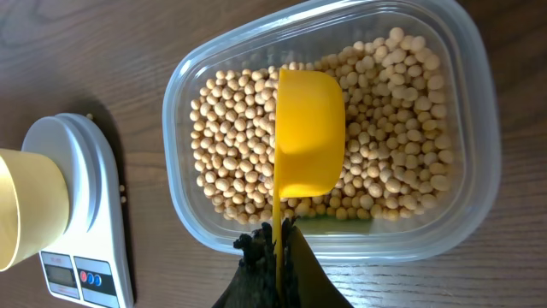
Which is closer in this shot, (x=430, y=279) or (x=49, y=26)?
(x=430, y=279)

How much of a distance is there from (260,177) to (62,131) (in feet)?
0.788

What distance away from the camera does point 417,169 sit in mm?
129

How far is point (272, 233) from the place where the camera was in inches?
3.56

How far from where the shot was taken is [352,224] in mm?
139

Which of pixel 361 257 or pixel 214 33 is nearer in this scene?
pixel 361 257

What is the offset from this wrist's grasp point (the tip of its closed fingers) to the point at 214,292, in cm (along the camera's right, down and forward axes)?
(-5.0, 9.2, 15.5)

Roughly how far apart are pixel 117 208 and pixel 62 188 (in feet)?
0.178

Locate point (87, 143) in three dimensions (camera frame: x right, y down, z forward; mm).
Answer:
(-187, -9, 281)

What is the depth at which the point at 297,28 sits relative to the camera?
140 mm

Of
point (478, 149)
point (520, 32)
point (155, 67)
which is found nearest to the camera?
point (478, 149)

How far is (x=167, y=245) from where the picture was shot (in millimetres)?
275

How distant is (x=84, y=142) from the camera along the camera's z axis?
28.0 cm

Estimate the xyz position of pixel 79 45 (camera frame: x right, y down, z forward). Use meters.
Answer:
(-0.229, -0.128, 0.330)

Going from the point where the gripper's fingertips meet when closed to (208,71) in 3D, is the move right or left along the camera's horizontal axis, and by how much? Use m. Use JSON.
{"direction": "left", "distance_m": 0.037}

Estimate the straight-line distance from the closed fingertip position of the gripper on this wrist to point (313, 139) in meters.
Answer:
0.050

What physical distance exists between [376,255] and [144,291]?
10.77 inches

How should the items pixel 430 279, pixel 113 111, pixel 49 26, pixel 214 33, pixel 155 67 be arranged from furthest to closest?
pixel 49 26
pixel 113 111
pixel 155 67
pixel 214 33
pixel 430 279

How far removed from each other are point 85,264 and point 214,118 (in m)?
0.261

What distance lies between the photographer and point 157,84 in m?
0.273

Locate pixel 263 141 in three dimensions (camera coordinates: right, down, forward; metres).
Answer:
(-0.004, -0.006, 0.165)

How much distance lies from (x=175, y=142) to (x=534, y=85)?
0.201 m

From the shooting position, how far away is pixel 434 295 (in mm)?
170

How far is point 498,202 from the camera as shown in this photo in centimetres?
15.4

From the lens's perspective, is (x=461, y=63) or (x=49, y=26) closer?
(x=461, y=63)

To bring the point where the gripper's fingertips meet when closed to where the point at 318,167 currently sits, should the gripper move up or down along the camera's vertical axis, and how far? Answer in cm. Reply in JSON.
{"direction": "up", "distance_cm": 2.8}
